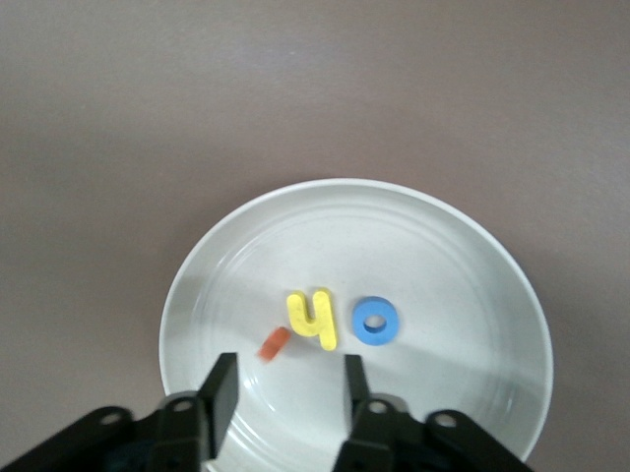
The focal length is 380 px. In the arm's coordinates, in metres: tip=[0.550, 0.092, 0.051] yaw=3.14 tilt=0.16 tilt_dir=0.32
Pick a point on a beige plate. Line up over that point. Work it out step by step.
Beige plate: at (472, 256)
Going straight down, the gripper lands at: (308, 334)
Gap right in the image ≈ 0.082 m
Gap up in the image ≈ 0.045 m
Image right, in the arm's axes = (cos(yaw), sin(yaw)) = (cos(3.14), sin(3.14)) = (-1.000, 0.002)
Image up, in the arm's axes = (-sin(yaw), cos(yaw)) = (-0.002, -1.000)
Move = gap right * image right + gap up * image up = 0.082 * (-1.000, 0.002) + 0.045 * (-0.002, -1.000) = (-0.082, -0.045) m
Goal = tip + move = (0.550, 0.092) + (-0.082, -0.045) = (0.468, 0.047) m
Distance to move = sqrt((-0.082)^2 + (-0.045)^2) = 0.094 m
Lined up before the move (within 0.02 m)? 0.094 >= 0.02, so no
